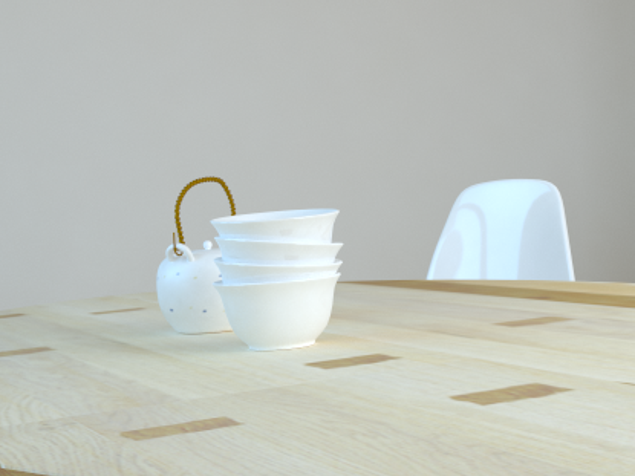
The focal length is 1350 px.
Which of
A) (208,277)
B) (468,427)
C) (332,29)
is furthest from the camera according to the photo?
(332,29)

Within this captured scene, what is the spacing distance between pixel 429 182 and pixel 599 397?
449 centimetres

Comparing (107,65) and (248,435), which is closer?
(248,435)

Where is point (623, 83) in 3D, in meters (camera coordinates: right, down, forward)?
(1.35, -0.69, 5.92)

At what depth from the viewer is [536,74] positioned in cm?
575

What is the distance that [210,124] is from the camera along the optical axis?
5202 millimetres

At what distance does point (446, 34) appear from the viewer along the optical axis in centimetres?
558

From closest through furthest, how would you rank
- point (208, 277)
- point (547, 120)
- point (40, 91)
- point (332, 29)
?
point (208, 277), point (40, 91), point (332, 29), point (547, 120)

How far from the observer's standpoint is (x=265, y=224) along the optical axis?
5.08 ft

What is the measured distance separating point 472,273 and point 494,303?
1047 mm

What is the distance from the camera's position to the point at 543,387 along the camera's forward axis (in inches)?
45.3

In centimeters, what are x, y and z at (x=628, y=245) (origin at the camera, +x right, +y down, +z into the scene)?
(138, 3, 593)

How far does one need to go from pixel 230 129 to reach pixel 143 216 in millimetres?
474

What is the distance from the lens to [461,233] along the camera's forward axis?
3016 mm

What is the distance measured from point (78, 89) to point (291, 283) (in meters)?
3.61

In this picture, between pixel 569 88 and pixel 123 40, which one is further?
pixel 569 88

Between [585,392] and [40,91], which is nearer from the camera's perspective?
[585,392]

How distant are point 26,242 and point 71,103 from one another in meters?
0.52

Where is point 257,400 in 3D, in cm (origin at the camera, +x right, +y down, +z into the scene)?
(-5, 15, 122)

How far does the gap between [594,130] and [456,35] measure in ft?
2.56

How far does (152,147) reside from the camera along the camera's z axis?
5118 mm

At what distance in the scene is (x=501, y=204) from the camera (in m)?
2.98

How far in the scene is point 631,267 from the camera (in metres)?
5.94
